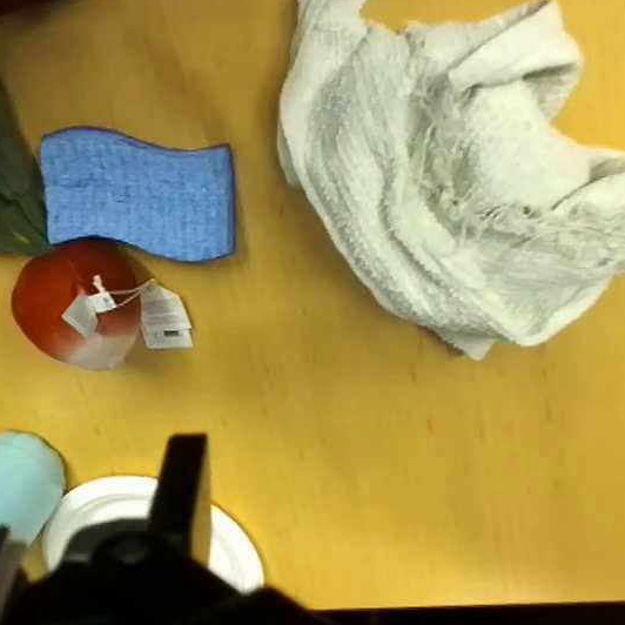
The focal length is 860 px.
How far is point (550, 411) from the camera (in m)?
0.543
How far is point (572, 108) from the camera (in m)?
0.451
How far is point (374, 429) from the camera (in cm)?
57.5
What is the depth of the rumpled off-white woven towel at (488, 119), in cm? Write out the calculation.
Physical span ~ 14.9 cm
Endpoints: (334, 246), (577, 47)
Span in pixels = sqrt((577 - 334)**2 + (246 - 47)**2) = 314 px
Depth = focal length * physical span / span in pixels = 860 * 14.9 / 314 = 40.8 cm
